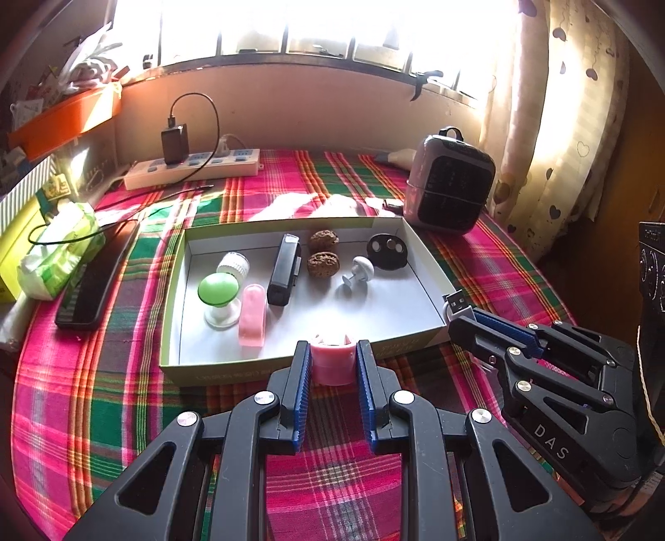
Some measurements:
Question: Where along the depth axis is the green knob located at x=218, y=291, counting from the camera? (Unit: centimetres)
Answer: 17.9 centimetres.

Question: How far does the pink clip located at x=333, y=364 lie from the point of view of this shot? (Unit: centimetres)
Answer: 10.6 centimetres.

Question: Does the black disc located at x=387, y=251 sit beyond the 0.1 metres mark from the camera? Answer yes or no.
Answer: Yes.

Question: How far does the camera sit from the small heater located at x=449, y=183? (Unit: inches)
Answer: 11.1 inches.

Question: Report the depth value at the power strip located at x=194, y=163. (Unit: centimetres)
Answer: 34.8 centimetres.

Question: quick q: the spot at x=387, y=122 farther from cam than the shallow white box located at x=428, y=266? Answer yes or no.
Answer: Yes.

